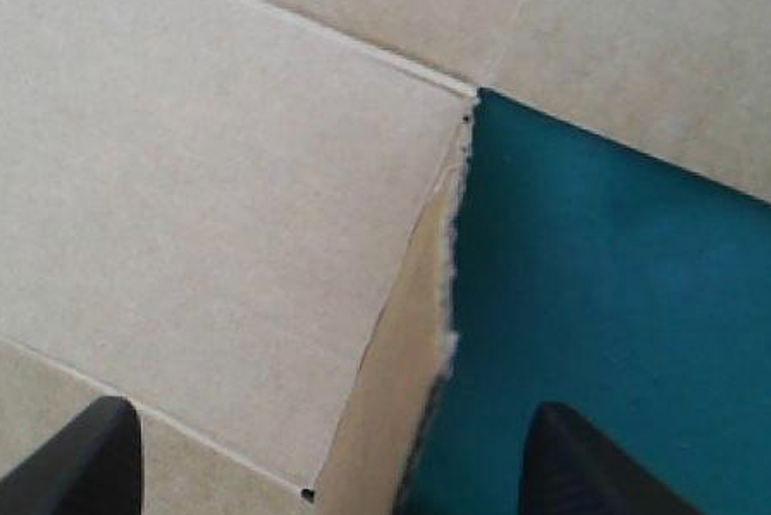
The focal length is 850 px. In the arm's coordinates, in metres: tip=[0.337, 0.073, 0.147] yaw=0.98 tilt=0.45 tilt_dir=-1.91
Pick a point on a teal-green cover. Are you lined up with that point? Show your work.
Teal-green cover: at (634, 260)
Going straight down, the gripper lands at: (466, 260)
Offset right in the image ≈ 0.032 m
Offset up in the image ≈ 0.007 m
Image right, in the arm's axes = (cos(yaw), sin(yaw)) = (cos(0.98), sin(0.98)) = (0.557, 0.830)
Image up, in the arm's axes = (-sin(yaw), cos(yaw)) = (-0.830, 0.557)
Move = offset right · image right + offset up · image up = 0.032 · (0.557, 0.830) + 0.007 · (-0.830, 0.557) = (0.012, 0.030) m
New position = tip + move = (0.337, 0.073) + (0.012, 0.030) = (0.349, 0.103) m
Distance to move = √(0.012² + 0.030²) = 0.032 m
Lined up (within 0.02 m)? 0.032 ≥ 0.02, so no
